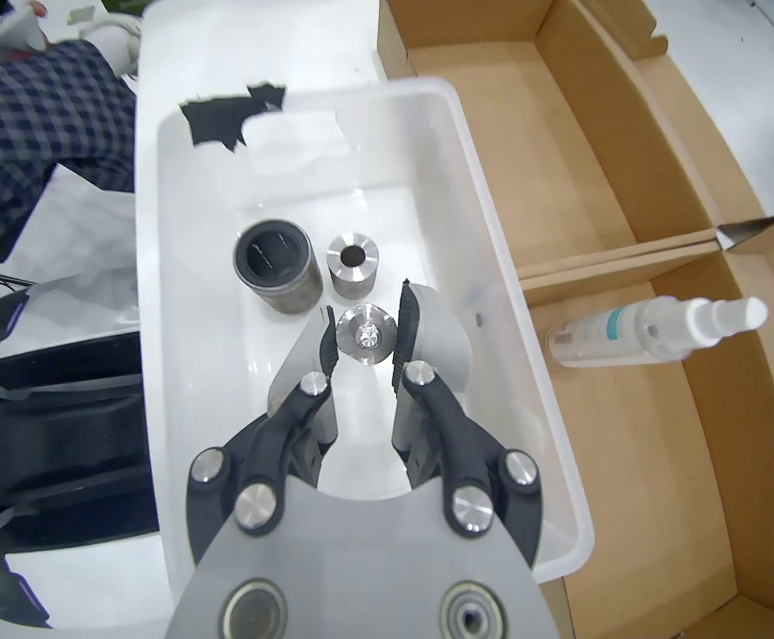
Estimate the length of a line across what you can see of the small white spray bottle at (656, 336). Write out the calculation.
Physical size ≈ 3.8 cm
Edges: (654, 298), (659, 363)
Apparent size = √((659 − 654)² + (363 − 298)²) = 65 px
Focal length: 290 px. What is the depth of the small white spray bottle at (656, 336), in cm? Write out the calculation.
Depth = focal length × physical size ÷ apparent size = 290 × 3.8 ÷ 65 = 17.0 cm
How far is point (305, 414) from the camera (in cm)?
7.9
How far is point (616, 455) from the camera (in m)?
0.23
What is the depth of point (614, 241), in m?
0.28
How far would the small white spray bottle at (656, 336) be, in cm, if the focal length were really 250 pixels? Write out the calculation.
Depth = focal length × physical size ÷ apparent size = 250 × 3.8 ÷ 65 = 14.6 cm
